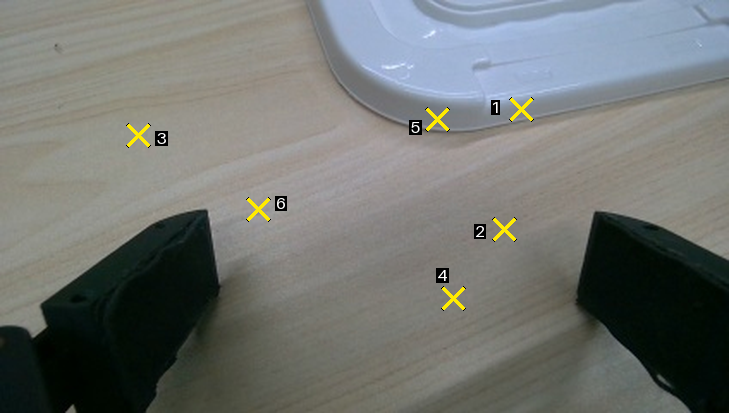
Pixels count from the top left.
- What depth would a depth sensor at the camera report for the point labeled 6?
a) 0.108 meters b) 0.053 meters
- a)
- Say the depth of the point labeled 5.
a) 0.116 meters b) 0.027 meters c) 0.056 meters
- a)
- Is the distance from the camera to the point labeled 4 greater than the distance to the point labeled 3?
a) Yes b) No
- b)
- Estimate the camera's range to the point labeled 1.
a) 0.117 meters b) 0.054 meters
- a)
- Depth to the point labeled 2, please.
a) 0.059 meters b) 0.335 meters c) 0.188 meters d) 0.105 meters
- d)
